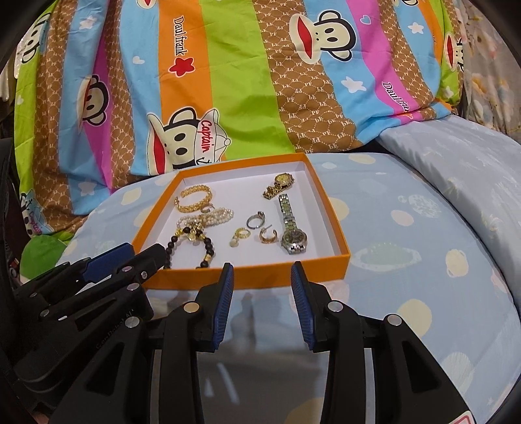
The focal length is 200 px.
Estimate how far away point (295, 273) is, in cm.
10.9
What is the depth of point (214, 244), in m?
0.216
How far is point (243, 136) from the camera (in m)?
0.423
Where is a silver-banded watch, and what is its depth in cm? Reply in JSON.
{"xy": [293, 240], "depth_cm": 19.2}
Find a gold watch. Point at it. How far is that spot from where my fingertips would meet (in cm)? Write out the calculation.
Where the fingertips would meet: at (263, 275), depth ≈ 12.9 cm
Gold watch: at (285, 180), depth ≈ 27.0 cm
Ahead = object depth - fingertip depth = 27.0 - 12.9 = 14.1 cm
Right of the fingertips ≈ 3.1 cm
Down from the fingertips ≈ -9.0 cm
Distance = √(ahead² + right² + down²) = √(14.1² + 3.1² + (-9.0)²) = 17.0 cm
